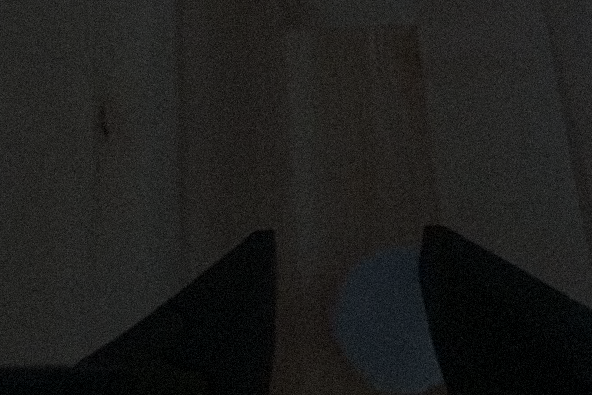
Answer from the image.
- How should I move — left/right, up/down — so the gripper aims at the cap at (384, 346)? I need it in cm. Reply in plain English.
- Jog 0.6 cm right and 1.3 cm down.
